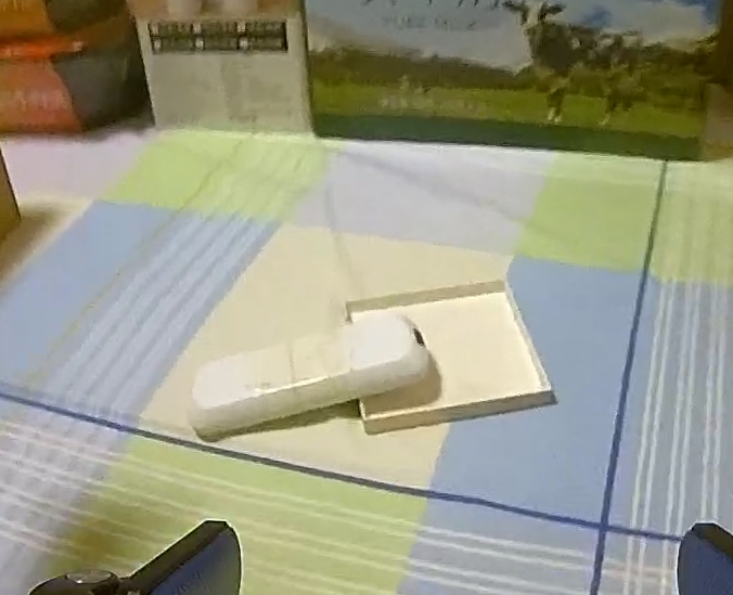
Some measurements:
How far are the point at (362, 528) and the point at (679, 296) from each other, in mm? 219 mm.
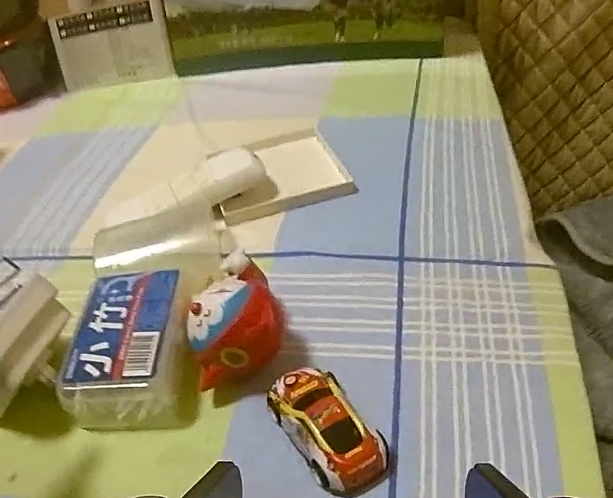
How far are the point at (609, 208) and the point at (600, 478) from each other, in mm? 541 mm.
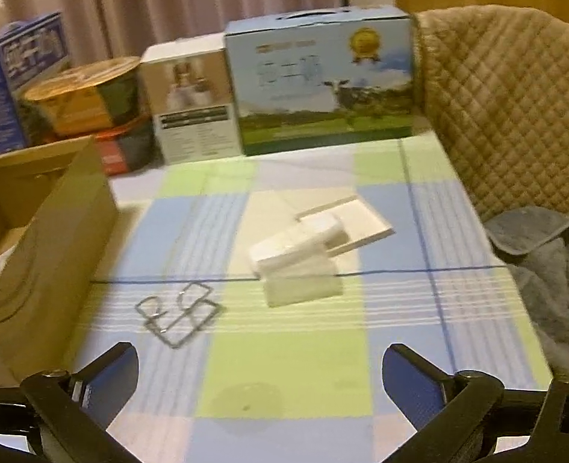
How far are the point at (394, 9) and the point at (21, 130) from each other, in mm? 639 mm.
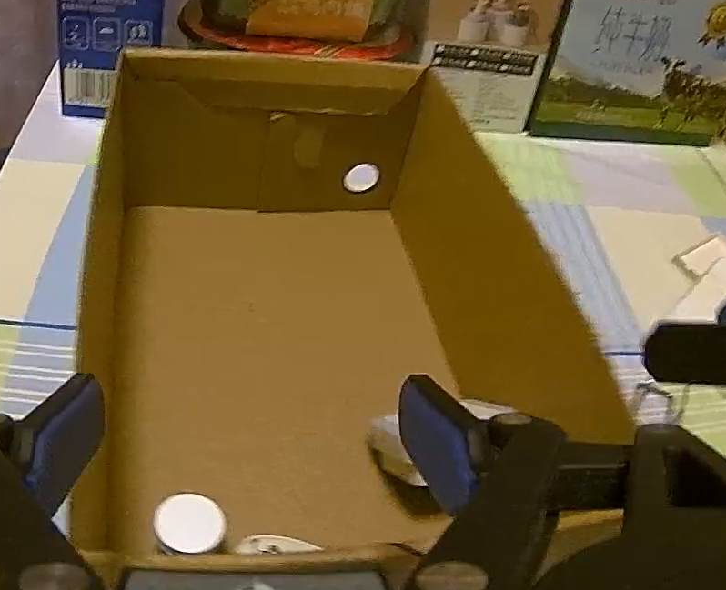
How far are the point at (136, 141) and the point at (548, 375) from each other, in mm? 307 mm.
